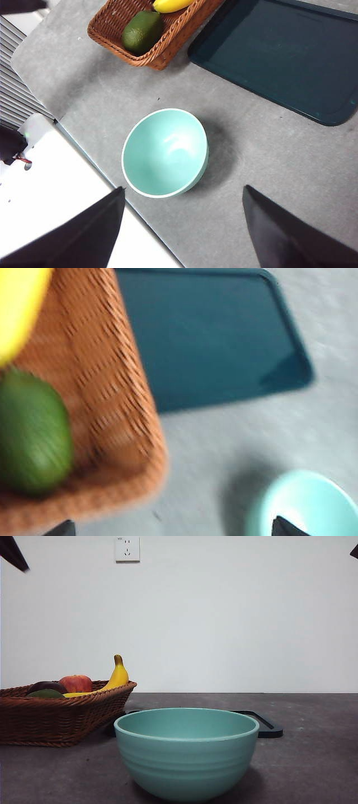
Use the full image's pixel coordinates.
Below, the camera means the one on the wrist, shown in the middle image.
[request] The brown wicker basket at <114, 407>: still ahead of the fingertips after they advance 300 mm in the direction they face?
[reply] no
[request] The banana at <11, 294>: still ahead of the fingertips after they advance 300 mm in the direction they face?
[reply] no
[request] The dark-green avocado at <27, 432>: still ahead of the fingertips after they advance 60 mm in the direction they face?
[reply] yes
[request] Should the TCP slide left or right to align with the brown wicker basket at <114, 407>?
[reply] left
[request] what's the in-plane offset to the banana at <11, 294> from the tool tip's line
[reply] left by 117 mm and up by 70 mm
